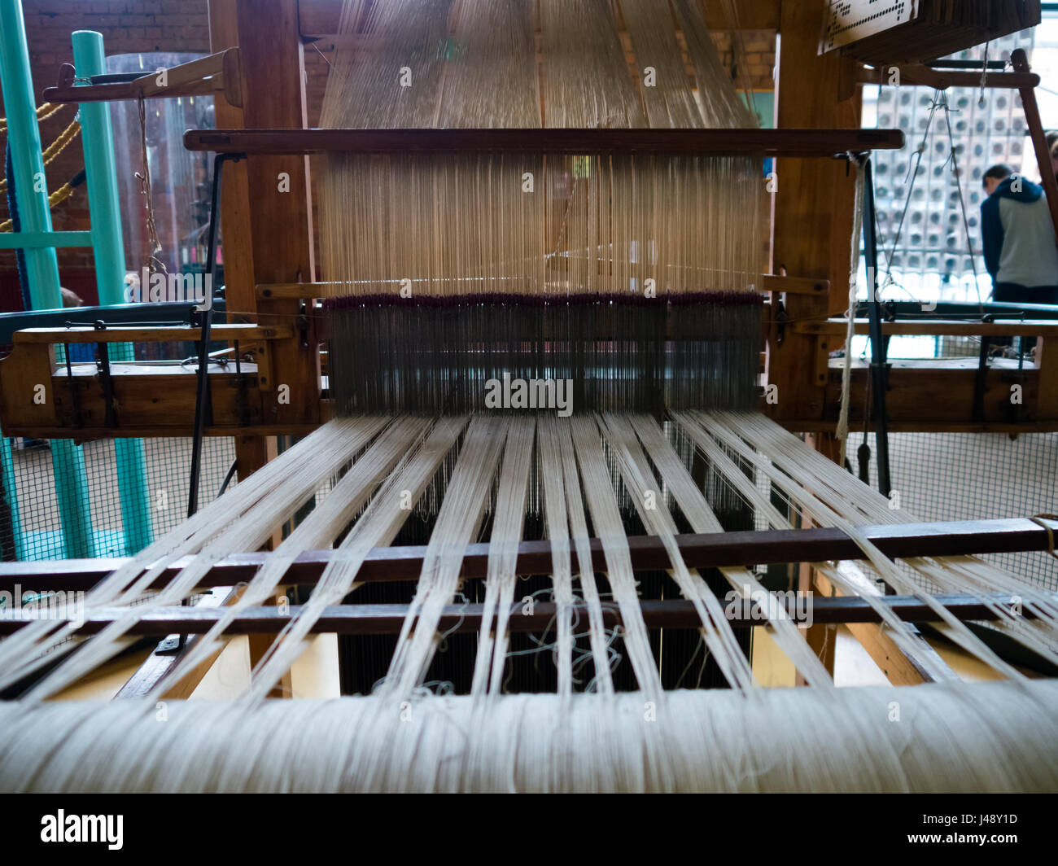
range to the metal bracket at 105,377: 1.7 m
deeper of the dark wooden crossbar at 549,144 and the turquoise metal post at 110,271: the turquoise metal post
the metal rod at 207,328 depth value: 1.5 m
the hanging string at 850,309 camera depth: 1.6 m
